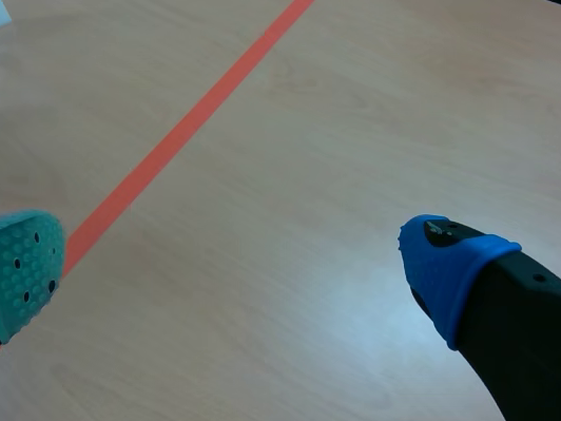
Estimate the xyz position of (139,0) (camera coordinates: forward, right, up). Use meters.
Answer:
(0.481, -0.165, 0.246)

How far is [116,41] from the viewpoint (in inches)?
17.40

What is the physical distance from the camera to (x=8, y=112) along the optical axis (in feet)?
1.254

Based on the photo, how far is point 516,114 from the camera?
423mm

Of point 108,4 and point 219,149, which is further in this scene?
point 108,4

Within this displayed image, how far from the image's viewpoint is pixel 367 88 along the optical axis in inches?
16.85

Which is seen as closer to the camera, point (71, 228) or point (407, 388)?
point (407, 388)

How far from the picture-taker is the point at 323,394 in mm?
275

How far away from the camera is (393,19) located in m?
0.490

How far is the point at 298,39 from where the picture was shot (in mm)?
462

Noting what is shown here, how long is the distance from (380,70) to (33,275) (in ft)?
1.370

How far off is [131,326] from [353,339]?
0.522 ft

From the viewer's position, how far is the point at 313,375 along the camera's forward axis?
0.920ft

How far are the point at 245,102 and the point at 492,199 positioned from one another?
0.245 metres

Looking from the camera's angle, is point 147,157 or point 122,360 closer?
point 122,360

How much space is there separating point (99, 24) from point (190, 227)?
28.3 centimetres

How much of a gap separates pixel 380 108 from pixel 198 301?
258 mm

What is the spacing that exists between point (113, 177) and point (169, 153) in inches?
2.07

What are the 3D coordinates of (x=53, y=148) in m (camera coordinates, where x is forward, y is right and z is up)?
(0.364, -0.204, 0.056)

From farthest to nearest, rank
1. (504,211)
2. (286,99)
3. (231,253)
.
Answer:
(286,99)
(504,211)
(231,253)

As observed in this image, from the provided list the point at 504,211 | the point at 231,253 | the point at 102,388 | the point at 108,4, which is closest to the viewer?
the point at 102,388

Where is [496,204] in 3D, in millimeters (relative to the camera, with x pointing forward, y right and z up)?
(364, 189, 6)

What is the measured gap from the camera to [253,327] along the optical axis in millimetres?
295
